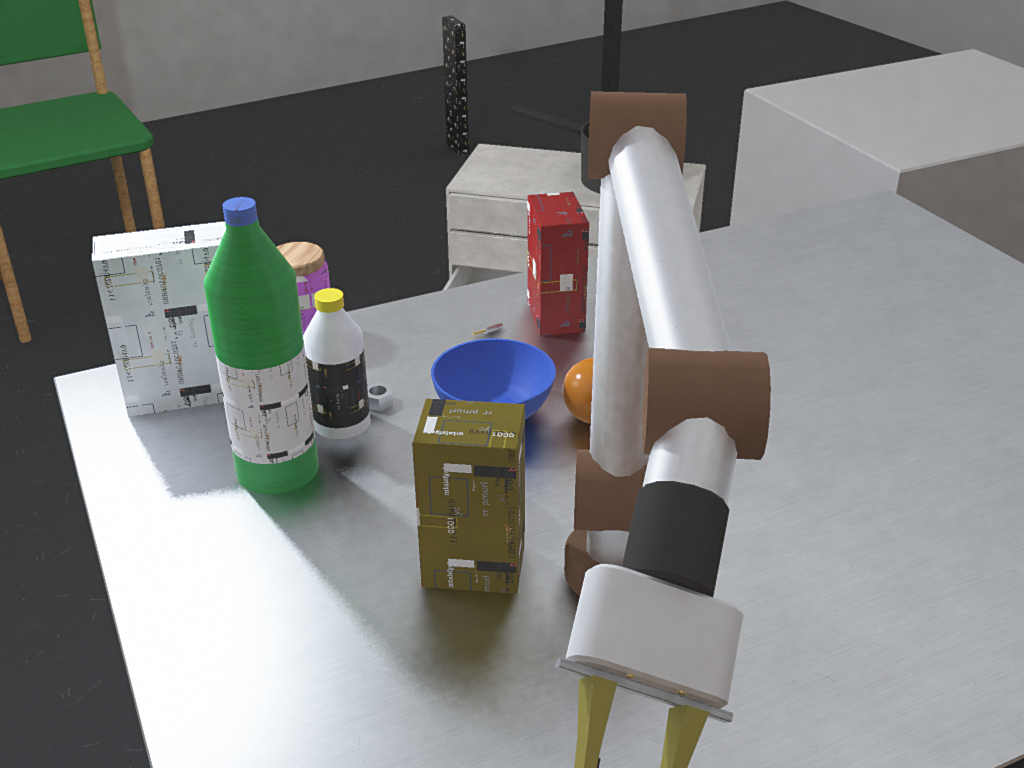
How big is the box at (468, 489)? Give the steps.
Physical size: about 18.1 cm
Endpoints: (468, 401), (468, 589)
Size in the image = 589 - 401 = 188 px
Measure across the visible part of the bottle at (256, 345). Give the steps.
Physical size: about 8.6 cm
Endpoints: (215, 351), (303, 339)
Size in the image = sqrt((303 - 215)^2 + (351 - 339)^2) = 89 px
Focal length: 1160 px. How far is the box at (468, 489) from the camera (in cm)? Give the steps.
Distance = focal length * physical size / size in the image = 1160 * 18.1 / 188 = 111.7 cm
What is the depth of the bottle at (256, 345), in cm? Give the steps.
Distance = focal length * physical size / size in the image = 1160 * 8.6 / 89 = 112.1 cm
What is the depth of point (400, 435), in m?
1.302
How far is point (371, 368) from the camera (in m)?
1.419
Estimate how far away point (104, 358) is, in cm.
285.6
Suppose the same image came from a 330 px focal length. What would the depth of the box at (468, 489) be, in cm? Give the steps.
Distance = focal length * physical size / size in the image = 330 * 18.1 / 188 = 31.8 cm
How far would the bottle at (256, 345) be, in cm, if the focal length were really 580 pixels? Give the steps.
Distance = focal length * physical size / size in the image = 580 * 8.6 / 89 = 56.0 cm
